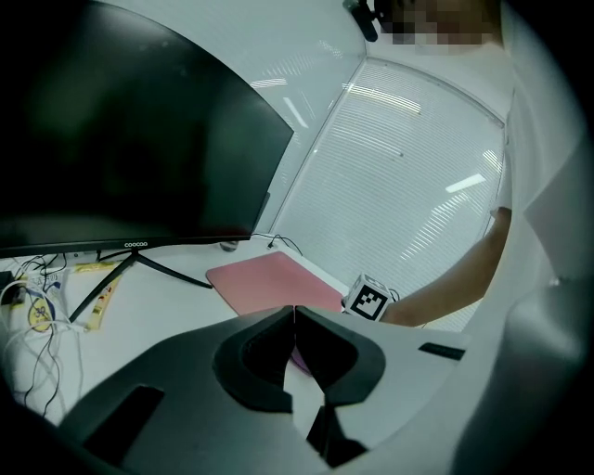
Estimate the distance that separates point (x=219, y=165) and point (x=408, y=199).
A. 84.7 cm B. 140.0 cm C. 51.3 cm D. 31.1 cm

A.

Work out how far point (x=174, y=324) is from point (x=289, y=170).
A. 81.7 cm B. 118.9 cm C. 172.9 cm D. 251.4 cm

A.

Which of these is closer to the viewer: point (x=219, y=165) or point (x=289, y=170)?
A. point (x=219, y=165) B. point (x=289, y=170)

A.

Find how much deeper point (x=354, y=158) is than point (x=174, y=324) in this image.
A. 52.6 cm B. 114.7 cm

A.

